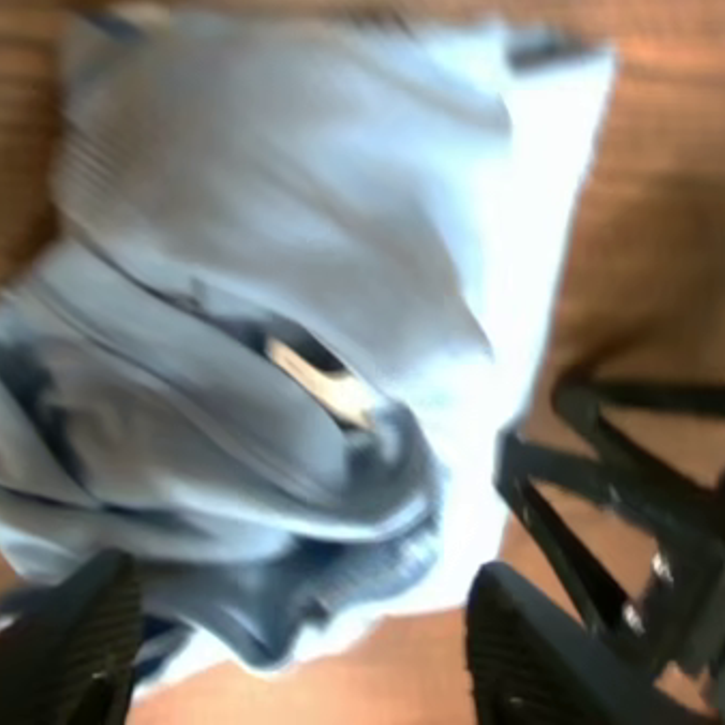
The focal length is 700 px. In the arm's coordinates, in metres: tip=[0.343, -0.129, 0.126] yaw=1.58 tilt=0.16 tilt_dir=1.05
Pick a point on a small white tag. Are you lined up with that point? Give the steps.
Small white tag: at (342, 393)
Spot straight below the gripper: (257, 296)
Offset right in the picture ≈ 0.020 m
Offset up in the picture ≈ -0.023 m
Picture right, in the arm's axes = (cos(yaw), sin(yaw)) = (cos(1.58), sin(1.58)) = (-0.009, 1.000)
Picture up, in the arm's axes = (-sin(yaw), cos(yaw)) = (-1.000, -0.009)
Move = offset right × picture right + offset up × picture up = 0.020 × (-0.009, 1.000) + (-0.023) × (-1.000, -0.009) = (0.023, 0.020) m
Goal = tip + move = (0.343, -0.129) + (0.023, 0.020) = (0.366, -0.109) m
Distance to move = √(0.023² + 0.020²) = 0.030 m
Lined up (within 0.02 m)? 0.030 ≥ 0.02, so no
